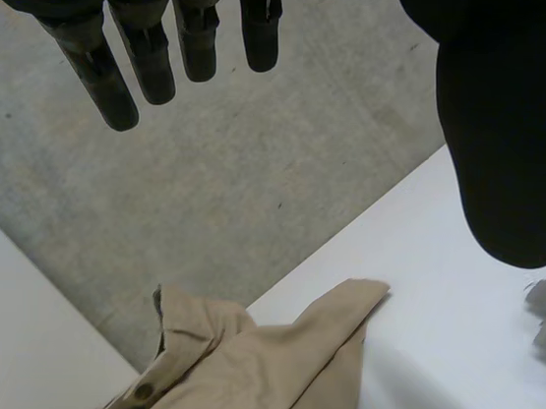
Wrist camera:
Is the separation between the surface at column 109, row 30 and the camera under 140 centimetres?
yes
How far into the scene is the surface at column 415, row 88, counting from the camera? I need it in cm.
66.5 centimetres
Distance from the surface at column 109, row 30 to the surface at column 415, row 88? I need it in cm.
50.4 centimetres
